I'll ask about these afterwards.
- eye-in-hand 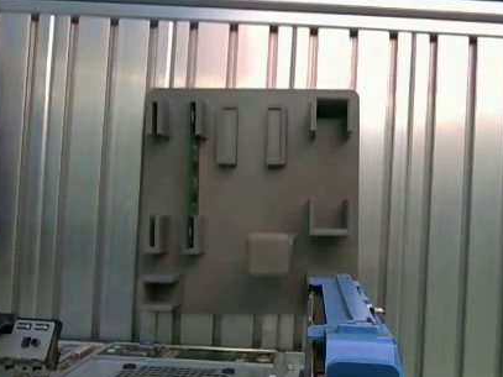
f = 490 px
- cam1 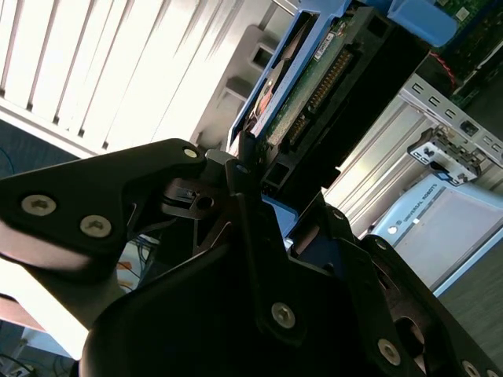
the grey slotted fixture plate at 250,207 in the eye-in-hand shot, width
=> I'd put it at 8.2 inches.
